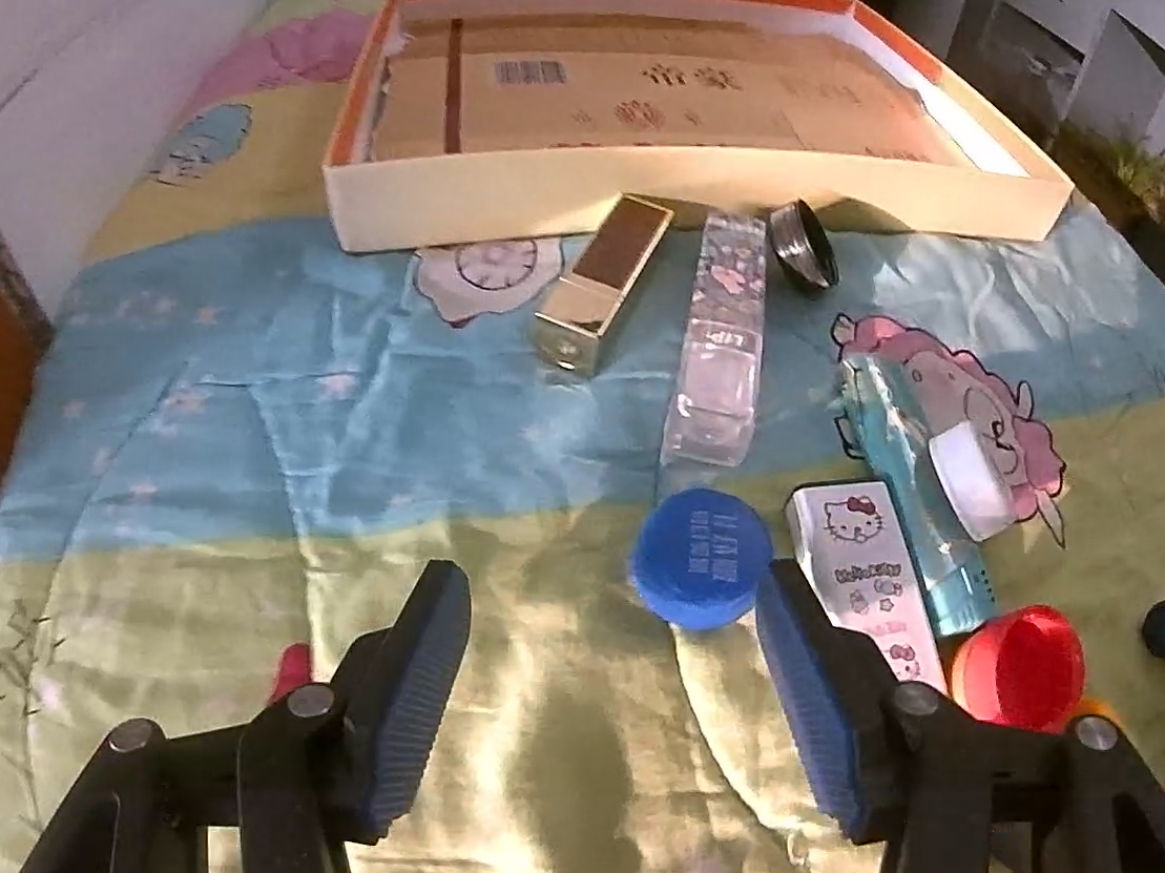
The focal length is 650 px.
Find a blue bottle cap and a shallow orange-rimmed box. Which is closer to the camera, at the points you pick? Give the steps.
Blue bottle cap: at (702, 556), depth: about 12.4 cm
Shallow orange-rimmed box: at (451, 195), depth: about 18.3 cm
Comparison: 12.4 < 18.3
Answer: blue bottle cap
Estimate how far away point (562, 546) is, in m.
0.140
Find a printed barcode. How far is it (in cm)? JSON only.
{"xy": [508, 73], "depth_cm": 26.4}
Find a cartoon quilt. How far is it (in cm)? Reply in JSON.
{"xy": [264, 418], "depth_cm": 15.2}
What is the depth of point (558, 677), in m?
0.122
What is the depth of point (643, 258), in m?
0.178
